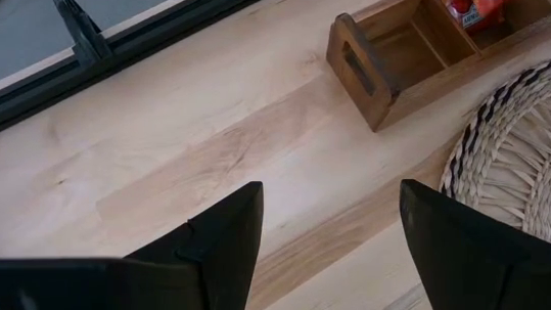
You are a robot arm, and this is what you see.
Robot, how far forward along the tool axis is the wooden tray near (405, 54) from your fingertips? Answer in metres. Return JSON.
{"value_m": 0.189}
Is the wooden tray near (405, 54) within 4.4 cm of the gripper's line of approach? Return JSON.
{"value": false}
